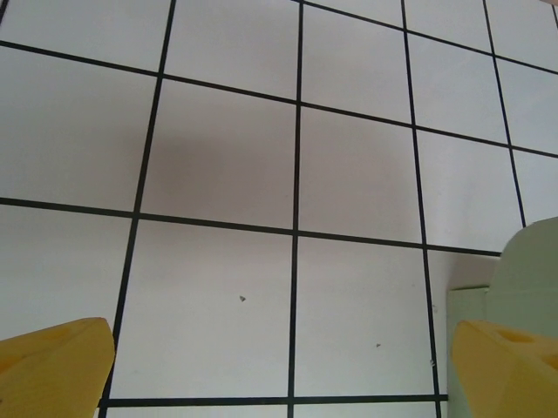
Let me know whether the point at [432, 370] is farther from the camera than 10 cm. Yes
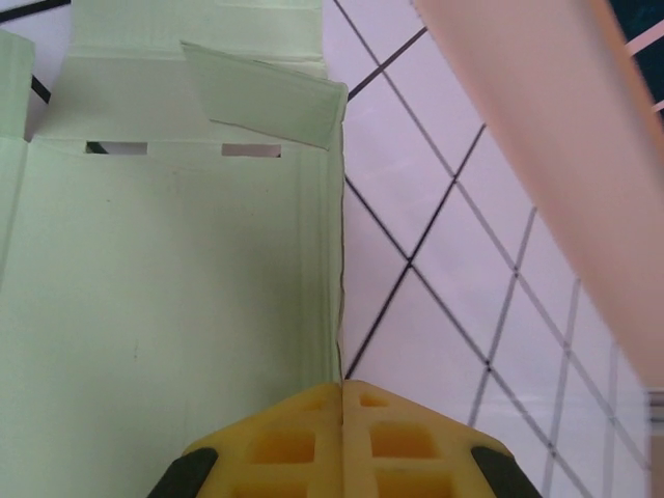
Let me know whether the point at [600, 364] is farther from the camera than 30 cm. Yes
